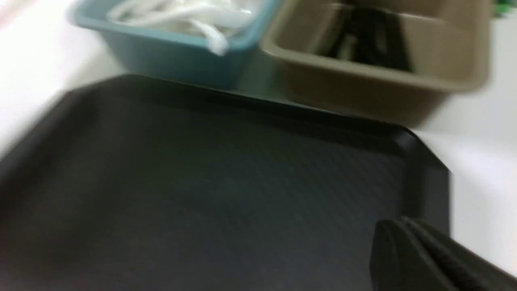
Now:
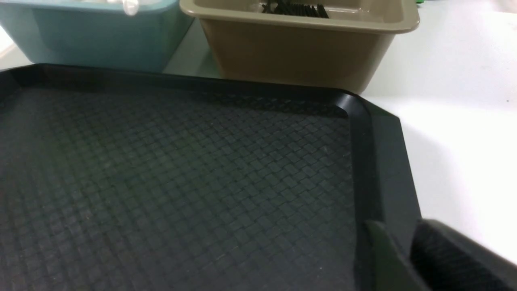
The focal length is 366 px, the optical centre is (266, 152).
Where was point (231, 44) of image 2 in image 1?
[299, 78]
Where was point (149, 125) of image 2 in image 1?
[221, 147]
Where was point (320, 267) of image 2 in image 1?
out of view
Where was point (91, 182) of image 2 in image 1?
[174, 201]
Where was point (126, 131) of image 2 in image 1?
[202, 152]
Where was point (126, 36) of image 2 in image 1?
[206, 62]
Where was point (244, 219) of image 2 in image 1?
[297, 254]
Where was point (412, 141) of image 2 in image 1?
[464, 189]
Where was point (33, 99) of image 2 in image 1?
[126, 110]
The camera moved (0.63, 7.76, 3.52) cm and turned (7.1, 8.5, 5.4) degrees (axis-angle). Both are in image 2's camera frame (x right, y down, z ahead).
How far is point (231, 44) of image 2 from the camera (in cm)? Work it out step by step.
Match in image 1: (299, 78)
Lens distortion: small
Corrected for the turn = (299, 78) rotated by (-7.1, -8.5, -5.4) degrees = (240, 124)
Shift in y = 124 − 44 = 80 px
Pixels from centre = 124 − 152 = -28 px
Depth = (focal length × move down − pixels from centre × move ahead) ÷ shift = (366 × 7.76 − (-28) × 3.52) ÷ 80 = (2840.16 − (-98.56)) ÷ 80 = 2938.72 ÷ 80 = 36.7 cm
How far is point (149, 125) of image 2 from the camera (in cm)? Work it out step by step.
Match in image 1: (221, 147)
Lens distortion: small
Corrected for the turn = (221, 147) rotated by (-7.1, -8.5, -5.4) degrees = (166, 200)
Shift in y = 200 − 125 = 75 px
Pixels from centre = 200 − 152 = 48 px
Depth = (focal length × move down − pixels from centre × move ahead) ÷ shift = (366 × 7.76 − 48 × 3.52) ÷ 75 = (2840.16 − 168.96) ÷ 75 = 2671.2 ÷ 75 = 35.6 cm
